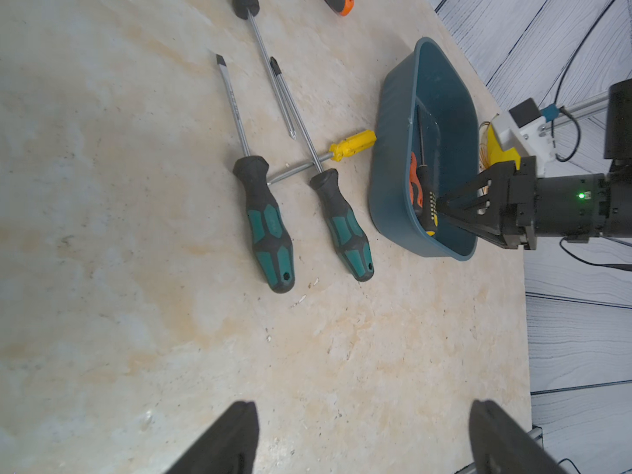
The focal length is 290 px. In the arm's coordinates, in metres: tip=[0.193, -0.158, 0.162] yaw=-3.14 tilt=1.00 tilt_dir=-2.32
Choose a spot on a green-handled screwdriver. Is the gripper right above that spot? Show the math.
Green-handled screwdriver: at (269, 236)
Spot straight below the gripper: (191, 353)
Error right in the image ≈ 0.037 m
Error up in the image ≈ 0.076 m
Image right, in the arm's axes = (cos(yaw), sin(yaw)) = (cos(-3.14), sin(-3.14)) = (-1.000, -0.002)
Image up, in the arm's axes = (-sin(yaw), cos(yaw)) = (0.002, -1.000)
Move = error right × image right + error up × image up = 0.037 × (-1.000, -0.002) + 0.076 × (0.002, -1.000) = (-0.037, -0.076) m
Target = tip + move = (0.193, -0.158) + (-0.037, -0.076) = (0.156, -0.234) m
Length of the move = √((-0.037)² + (-0.076)²) = 0.085 m
Lined up (within 0.02 m)? 0.085 ≥ 0.02, so no
